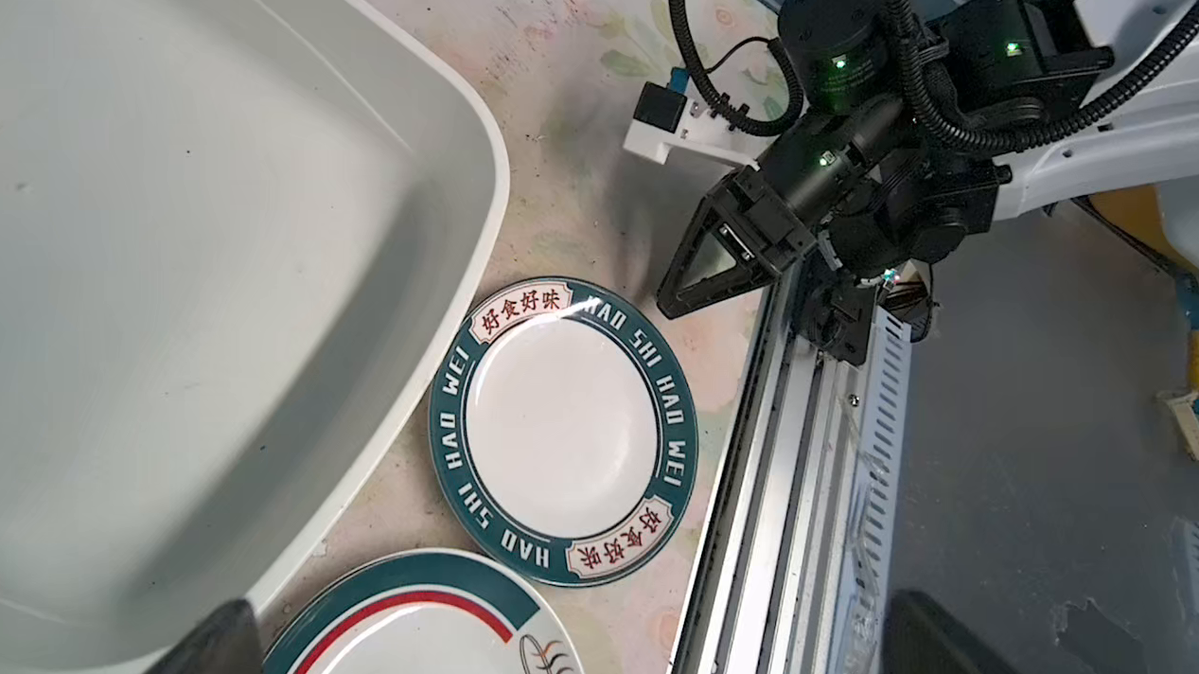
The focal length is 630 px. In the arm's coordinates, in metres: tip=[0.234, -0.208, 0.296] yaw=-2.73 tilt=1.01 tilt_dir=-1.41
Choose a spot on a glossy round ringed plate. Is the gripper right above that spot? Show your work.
Glossy round ringed plate: pixel (565, 429)
Where the gripper would land: (362, 630)
Gap right in the image ≈ 0.113 m
Gap up in the image ≈ 0.104 m
Image right, in the arm's axes = (cos(yaw), sin(yaw)) = (cos(-2.73), sin(-2.73)) = (-0.916, -0.400)
Image up, in the arm's axes = (-sin(yaw), cos(yaw)) = (0.400, -0.916)
Move = gap right · image right + gap up · image up = 0.113 · (-0.916, -0.400) + 0.104 · (0.400, -0.916) = (-0.062, -0.140) m
Goal = tip + move = (0.234, -0.208) + (-0.062, -0.140) = (0.172, -0.348) m
Length of the move = √((-0.062)² + (-0.140)²) = 0.153 m
Lined up (within 0.02 m)? 0.153 ≥ 0.02, so no
